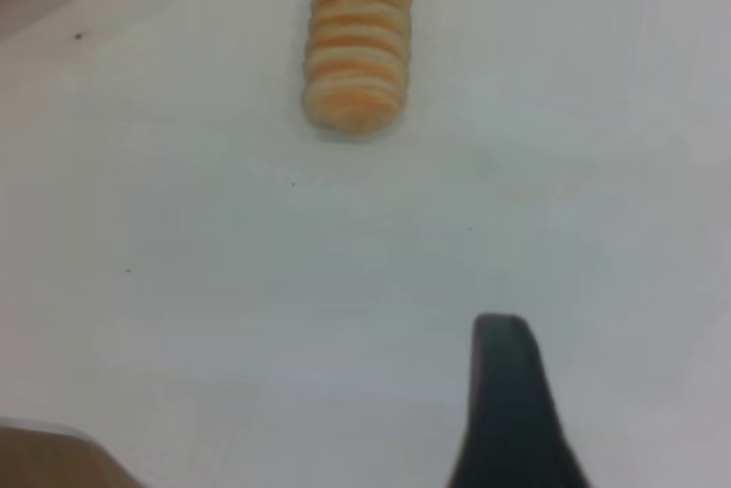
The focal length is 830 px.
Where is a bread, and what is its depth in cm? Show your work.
Location: (358, 33)
Edges: (307, 31), (409, 39)
Apparent size = √((409 - 307)² + (39 - 31)²) = 102 px
Actual size ≈ 6.4 cm
Depth = focal length × actual size / apparent size = 830 × 6.4 / 102 = 52.1 cm
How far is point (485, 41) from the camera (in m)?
0.554
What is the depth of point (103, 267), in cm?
46.3
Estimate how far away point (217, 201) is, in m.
0.486
